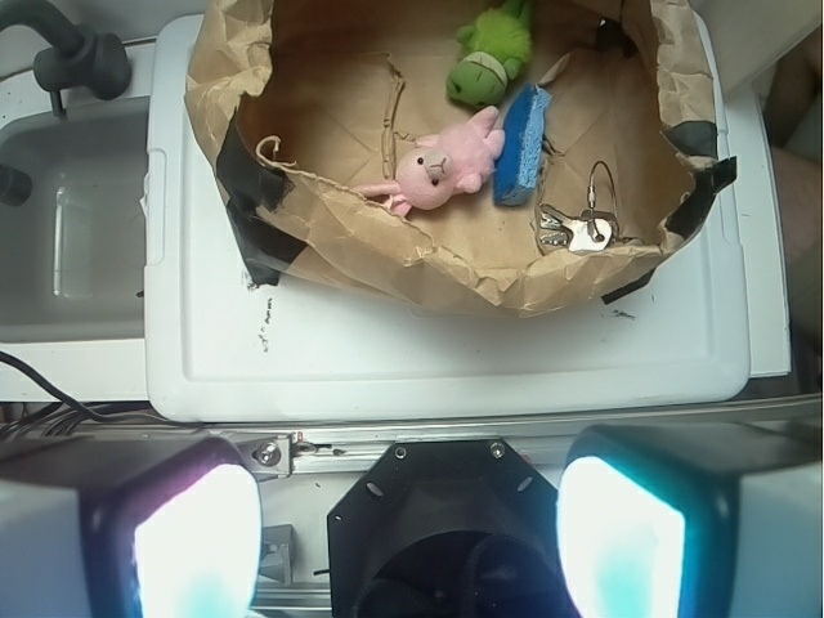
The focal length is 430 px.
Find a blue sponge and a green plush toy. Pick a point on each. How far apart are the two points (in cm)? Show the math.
Blue sponge: pixel (516, 170), depth: about 27.0 cm
Green plush toy: pixel (496, 41), depth: about 27.2 cm
Gap in the image plane: about 8.9 cm
Depth gap = 27.2 - 27.0 = 0.2 cm
Distance = sqrt(gap in the image plane^2 + depth gap^2) = sqrt(8.9^2 + 0.2^2) = 8.9 cm
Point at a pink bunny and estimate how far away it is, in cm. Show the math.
Location: (451, 164)
Edge pixels: (380, 195), (503, 139)
Apparent size = sqrt((503 - 380)^2 + (195 - 139)^2) = 135 px
Physical size: about 9.0 cm
Distance from the camera = focal length * physical size / apparent size = 430 * 9.0 / 135 = 28.7 cm
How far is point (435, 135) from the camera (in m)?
0.278
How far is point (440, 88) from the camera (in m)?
0.305
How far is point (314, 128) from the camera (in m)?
0.301
